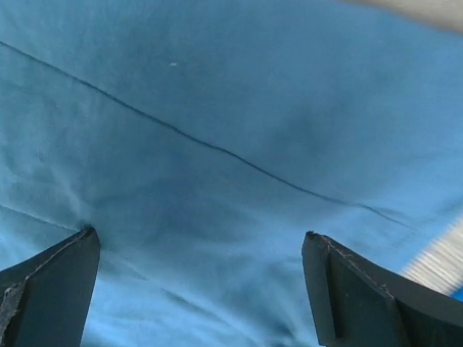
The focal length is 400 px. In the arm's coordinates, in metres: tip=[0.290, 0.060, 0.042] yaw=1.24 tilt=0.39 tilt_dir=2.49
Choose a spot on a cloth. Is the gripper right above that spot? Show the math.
Cloth: pixel (181, 103)
Where the gripper would land: (197, 220)
Error right in the picture: about -0.005 m
Error up in the picture: about 0.047 m
Picture right, in the arm's axes = (cos(yaw), sin(yaw)) = (cos(1.24), sin(1.24)) = (0.325, 0.946)
Picture up, in the arm's axes = (-sin(yaw), cos(yaw)) = (-0.946, 0.325)
Move = error right * picture right + error up * picture up = -0.005 * (0.325, 0.946) + 0.047 * (-0.946, 0.325) = (-0.046, 0.011) m
New position = tip + move = (0.290, 0.060) + (-0.046, 0.011) = (0.244, 0.071) m
Length of the move = sqrt((-0.046)^2 + 0.011^2) = 0.047 m
Lined up (within 0.02 m)? 0.047 >= 0.02, so no
